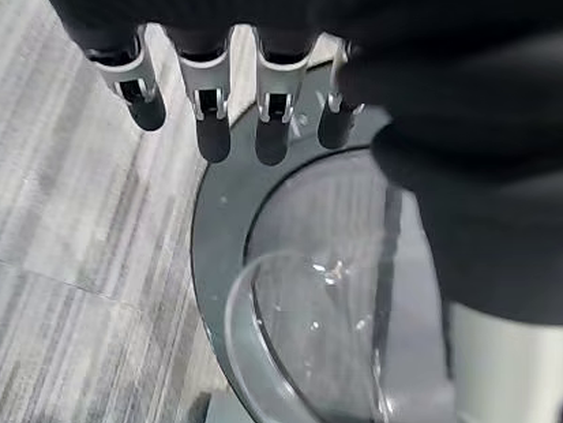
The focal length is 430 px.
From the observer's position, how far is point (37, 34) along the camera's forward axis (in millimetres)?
603

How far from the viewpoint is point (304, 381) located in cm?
37.3

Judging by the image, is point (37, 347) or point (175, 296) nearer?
point (37, 347)

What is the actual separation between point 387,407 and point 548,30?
346 millimetres

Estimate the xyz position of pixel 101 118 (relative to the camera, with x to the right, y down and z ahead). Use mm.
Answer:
(-280, -145, 656)

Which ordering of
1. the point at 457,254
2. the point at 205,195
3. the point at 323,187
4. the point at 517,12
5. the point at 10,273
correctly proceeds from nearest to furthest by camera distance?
the point at 517,12, the point at 457,254, the point at 323,187, the point at 205,195, the point at 10,273

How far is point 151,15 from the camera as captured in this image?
0.260 feet

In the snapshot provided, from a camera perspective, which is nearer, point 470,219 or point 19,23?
point 470,219

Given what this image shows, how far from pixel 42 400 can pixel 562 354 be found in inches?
23.55

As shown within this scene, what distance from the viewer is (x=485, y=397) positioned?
0.088 m

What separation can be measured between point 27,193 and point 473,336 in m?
0.596

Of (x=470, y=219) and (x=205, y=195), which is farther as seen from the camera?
(x=205, y=195)

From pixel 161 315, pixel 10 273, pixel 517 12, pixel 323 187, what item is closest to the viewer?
pixel 517 12

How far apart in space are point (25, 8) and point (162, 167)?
0.293 meters

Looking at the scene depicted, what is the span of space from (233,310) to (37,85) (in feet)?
1.474

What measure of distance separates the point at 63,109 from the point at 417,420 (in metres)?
0.593

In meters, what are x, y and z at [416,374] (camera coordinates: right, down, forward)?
(0.103, 0.126, 0.331)

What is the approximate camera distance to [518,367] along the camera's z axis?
3.10 inches

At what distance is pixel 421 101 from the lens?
6.3 cm

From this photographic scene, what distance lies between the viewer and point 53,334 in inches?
20.99

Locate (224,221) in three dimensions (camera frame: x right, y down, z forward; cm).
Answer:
(-5.3, 1.0, 38.8)

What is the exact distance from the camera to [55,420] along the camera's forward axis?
513 millimetres

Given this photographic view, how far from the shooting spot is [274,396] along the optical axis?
1.254ft
